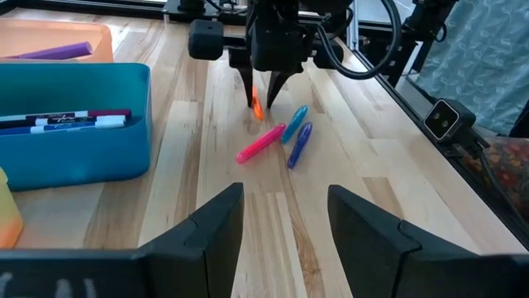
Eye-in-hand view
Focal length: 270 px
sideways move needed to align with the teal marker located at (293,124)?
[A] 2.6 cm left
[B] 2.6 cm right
[B] 2.6 cm right
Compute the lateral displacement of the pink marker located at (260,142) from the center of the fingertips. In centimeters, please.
1.7 cm left
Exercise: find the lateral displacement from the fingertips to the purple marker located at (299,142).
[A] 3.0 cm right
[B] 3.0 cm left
[A] 3.0 cm right
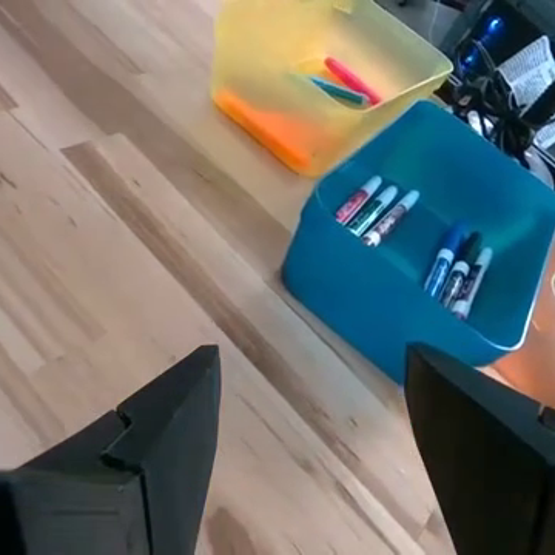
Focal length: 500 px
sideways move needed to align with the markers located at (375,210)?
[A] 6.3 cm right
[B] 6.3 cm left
[A] 6.3 cm right
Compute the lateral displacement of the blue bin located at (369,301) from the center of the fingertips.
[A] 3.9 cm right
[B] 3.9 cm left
[A] 3.9 cm right
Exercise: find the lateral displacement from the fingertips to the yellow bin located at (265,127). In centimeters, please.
1.5 cm left
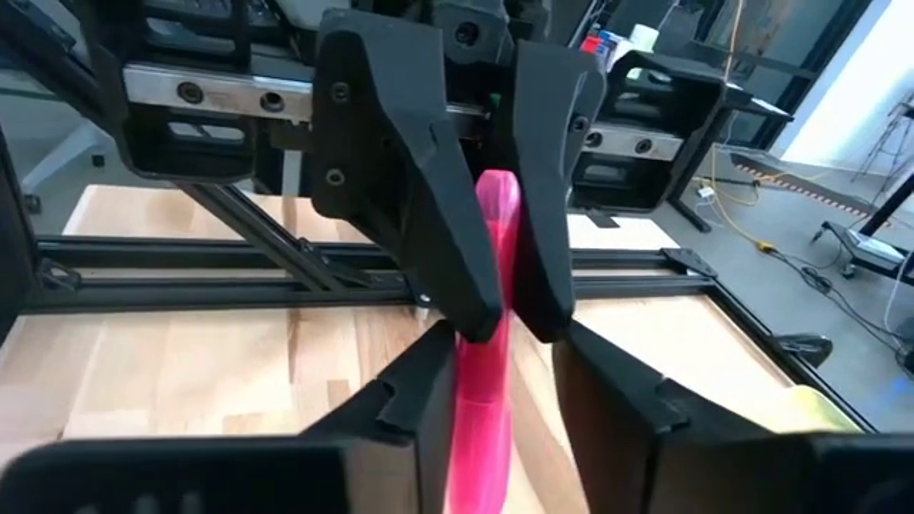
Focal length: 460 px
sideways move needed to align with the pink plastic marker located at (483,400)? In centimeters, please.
0.6 cm left
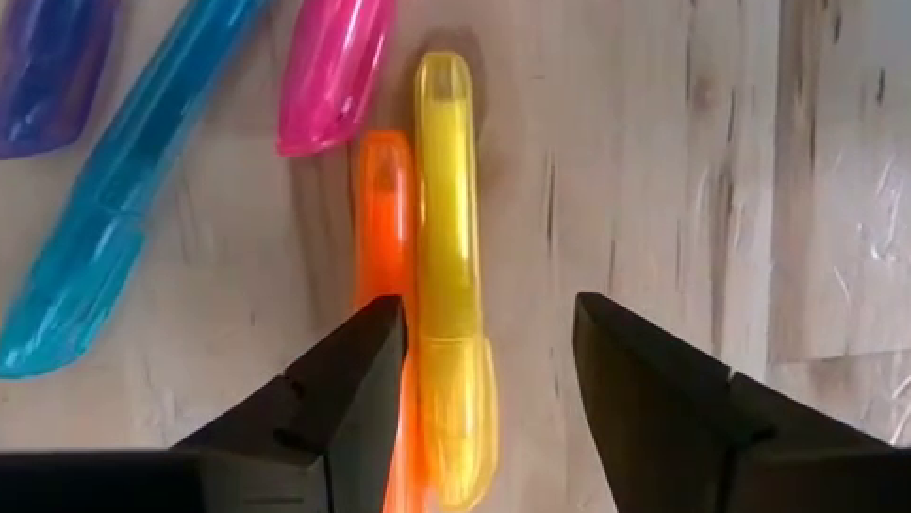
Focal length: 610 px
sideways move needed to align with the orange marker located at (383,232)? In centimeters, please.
2.0 cm left
